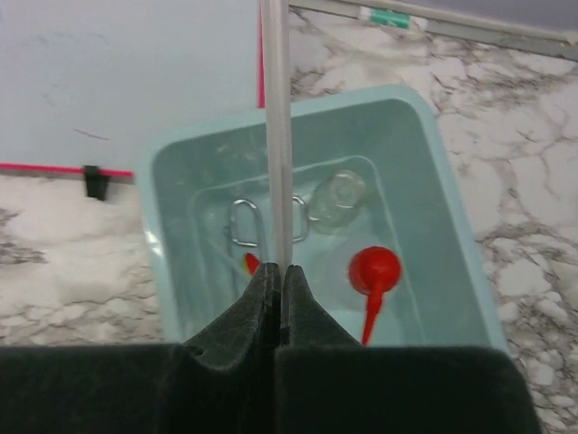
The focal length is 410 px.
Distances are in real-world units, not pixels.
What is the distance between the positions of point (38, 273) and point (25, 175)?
0.100 metres

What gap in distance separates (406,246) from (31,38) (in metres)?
0.349

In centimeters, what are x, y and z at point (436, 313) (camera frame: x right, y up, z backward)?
(12.2, -7.9, -32.8)

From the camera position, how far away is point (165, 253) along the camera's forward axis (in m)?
0.260

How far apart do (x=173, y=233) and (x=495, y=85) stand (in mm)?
402

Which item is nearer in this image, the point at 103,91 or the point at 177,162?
the point at 177,162

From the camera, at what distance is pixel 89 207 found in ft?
1.335

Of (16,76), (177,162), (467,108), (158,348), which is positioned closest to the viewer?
(158,348)

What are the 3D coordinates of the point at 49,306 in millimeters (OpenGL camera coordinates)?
(-228, -85, -387)

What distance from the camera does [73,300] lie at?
15.32 inches

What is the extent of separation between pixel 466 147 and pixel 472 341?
0.795 feet

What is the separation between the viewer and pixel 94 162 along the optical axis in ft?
1.238

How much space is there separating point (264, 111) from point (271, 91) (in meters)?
0.148

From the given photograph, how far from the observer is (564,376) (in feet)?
1.323

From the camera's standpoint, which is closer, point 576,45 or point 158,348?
point 158,348

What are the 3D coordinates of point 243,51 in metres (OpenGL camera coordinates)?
(-0.035, 0.129, -0.318)

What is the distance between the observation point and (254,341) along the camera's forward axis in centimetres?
7.8

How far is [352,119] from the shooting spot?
0.308 m

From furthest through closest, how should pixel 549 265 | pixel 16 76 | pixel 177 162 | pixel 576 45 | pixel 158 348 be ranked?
1. pixel 576 45
2. pixel 549 265
3. pixel 16 76
4. pixel 177 162
5. pixel 158 348

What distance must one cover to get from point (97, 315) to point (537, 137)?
0.507 m

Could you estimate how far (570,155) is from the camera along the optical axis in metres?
0.452

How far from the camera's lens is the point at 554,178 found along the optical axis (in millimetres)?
445
